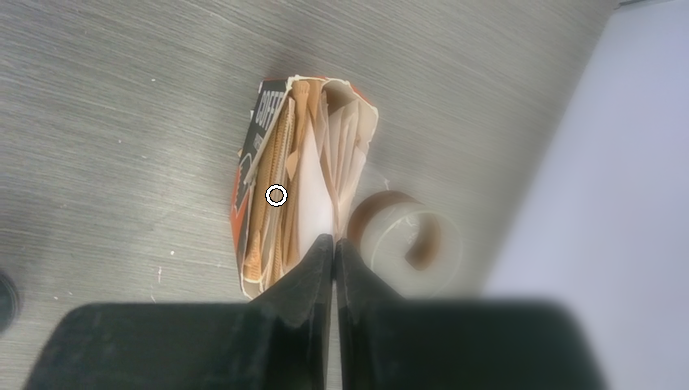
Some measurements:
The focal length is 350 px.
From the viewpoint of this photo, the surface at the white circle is 20 centimetres away.
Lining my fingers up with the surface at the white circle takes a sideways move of 3 centimetres to the left.
